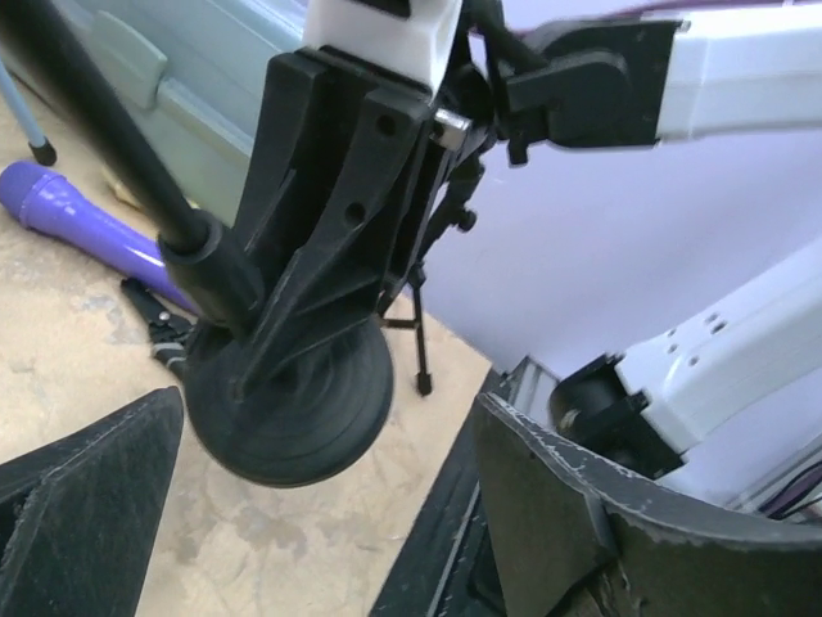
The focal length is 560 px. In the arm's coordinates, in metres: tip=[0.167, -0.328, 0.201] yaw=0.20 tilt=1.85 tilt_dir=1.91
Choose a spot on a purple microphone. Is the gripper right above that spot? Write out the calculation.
Purple microphone: pixel (44, 202)
Where the gripper would land: below the picture
Gap right in the picture: about -0.183 m
Gap up in the picture: about 0.291 m
Picture right, in the arm's axes = (cos(yaw), sin(yaw)) = (cos(0.20), sin(0.20)) = (0.980, 0.199)
Picture up, in the arm's axes = (-sin(yaw), cos(yaw)) = (-0.199, 0.980)
Move = gap right * picture right + gap up * picture up = -0.183 * (0.980, 0.199) + 0.291 * (-0.199, 0.980) = (-0.237, 0.249) m
New position = tip + move = (0.167, -0.328) + (-0.237, 0.249) = (-0.070, -0.079) m
Length of the move = sqrt((-0.237)^2 + 0.249^2) = 0.344 m
Lined up (within 0.02 m)? 0.344 >= 0.02, so no
